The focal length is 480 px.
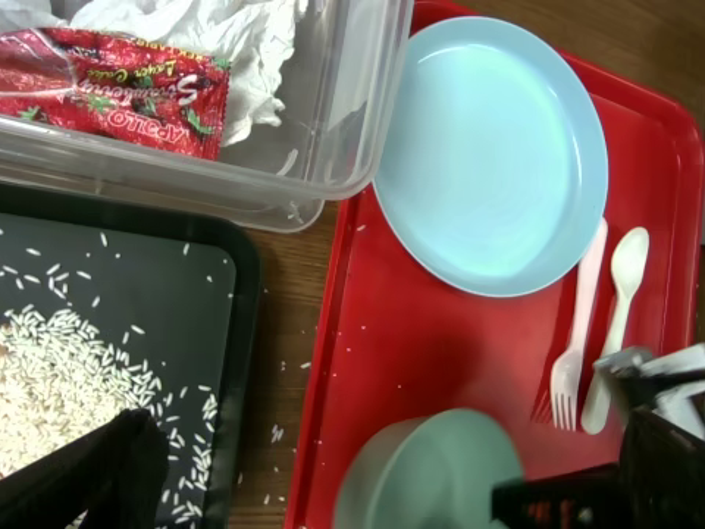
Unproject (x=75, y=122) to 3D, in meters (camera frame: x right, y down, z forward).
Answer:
(-0.129, -0.066, 0.234)

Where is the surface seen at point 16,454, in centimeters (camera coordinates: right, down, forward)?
(-15.8, 9.0, 23.8)

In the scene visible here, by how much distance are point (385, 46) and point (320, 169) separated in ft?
0.313

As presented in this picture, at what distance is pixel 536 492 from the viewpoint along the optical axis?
0.247 m

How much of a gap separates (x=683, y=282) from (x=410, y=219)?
242 millimetres

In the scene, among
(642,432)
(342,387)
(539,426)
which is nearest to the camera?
(642,432)

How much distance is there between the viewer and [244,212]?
27.4cm

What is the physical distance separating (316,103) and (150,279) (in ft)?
0.449

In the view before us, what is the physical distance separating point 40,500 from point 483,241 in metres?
0.286

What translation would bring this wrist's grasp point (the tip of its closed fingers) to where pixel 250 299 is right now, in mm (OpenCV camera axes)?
(-63, -15, 173)

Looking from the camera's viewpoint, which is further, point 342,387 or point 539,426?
point 539,426

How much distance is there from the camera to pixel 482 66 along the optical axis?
12.70 inches

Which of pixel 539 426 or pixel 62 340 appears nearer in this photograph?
pixel 62 340

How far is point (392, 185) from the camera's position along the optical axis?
0.300 m

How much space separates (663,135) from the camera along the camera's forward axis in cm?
37.3

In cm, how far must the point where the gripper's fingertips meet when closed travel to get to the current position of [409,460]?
17.3

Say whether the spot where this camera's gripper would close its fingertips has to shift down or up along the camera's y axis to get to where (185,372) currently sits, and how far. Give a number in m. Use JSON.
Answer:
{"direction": "down", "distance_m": 0.024}

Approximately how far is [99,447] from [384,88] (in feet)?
0.535

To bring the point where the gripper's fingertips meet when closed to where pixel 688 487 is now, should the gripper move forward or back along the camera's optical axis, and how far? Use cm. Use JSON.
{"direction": "back", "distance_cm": 2.6}

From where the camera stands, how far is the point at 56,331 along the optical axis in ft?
0.814

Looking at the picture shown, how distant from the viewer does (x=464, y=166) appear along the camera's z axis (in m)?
0.317

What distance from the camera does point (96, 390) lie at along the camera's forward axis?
25.0 centimetres

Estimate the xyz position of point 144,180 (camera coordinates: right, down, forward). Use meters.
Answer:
(-0.100, -0.041, 0.241)

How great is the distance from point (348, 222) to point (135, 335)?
132 mm

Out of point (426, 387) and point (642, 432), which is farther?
point (426, 387)

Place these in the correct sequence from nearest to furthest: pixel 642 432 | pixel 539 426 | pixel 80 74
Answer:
1. pixel 642 432
2. pixel 80 74
3. pixel 539 426

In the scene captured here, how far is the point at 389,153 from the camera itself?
0.989 ft
